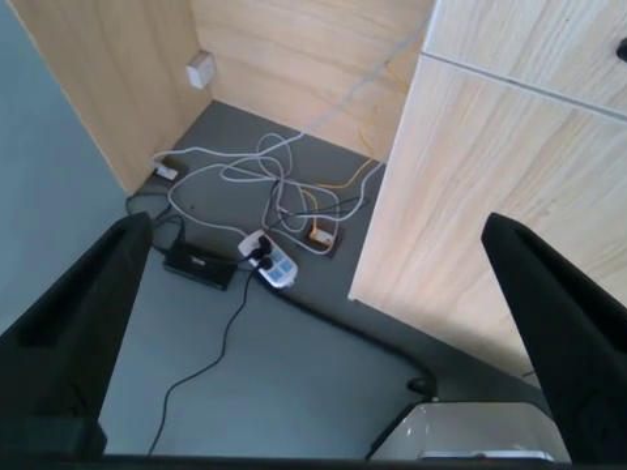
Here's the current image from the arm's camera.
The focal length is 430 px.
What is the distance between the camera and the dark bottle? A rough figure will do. Dark bottle not found.
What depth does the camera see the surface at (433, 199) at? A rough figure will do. 25 inches.
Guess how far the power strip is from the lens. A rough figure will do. 43 inches.
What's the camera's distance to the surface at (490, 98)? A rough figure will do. 19 inches.
